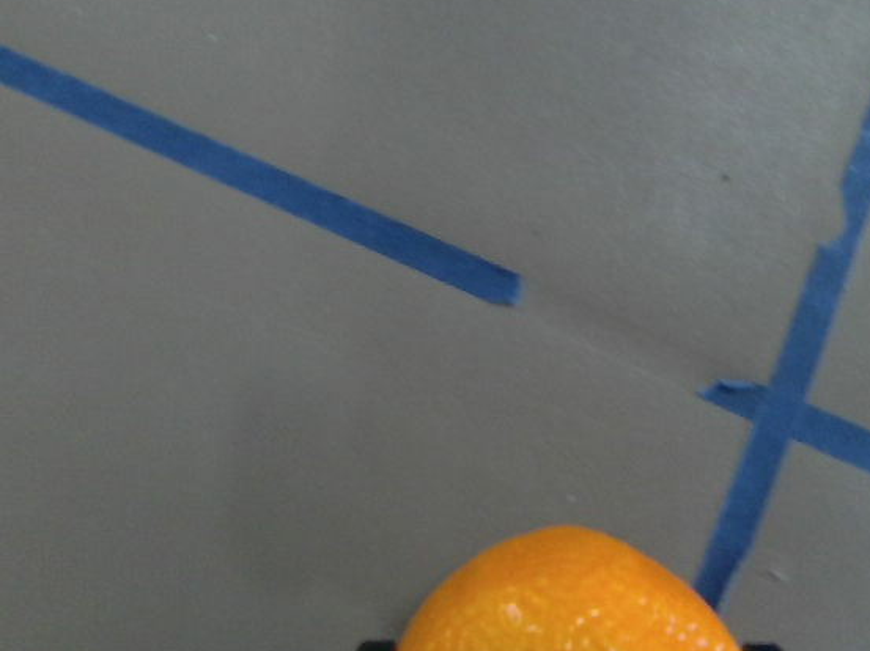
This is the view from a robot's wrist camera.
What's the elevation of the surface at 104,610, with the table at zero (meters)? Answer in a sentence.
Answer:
It's 0.000 m up.
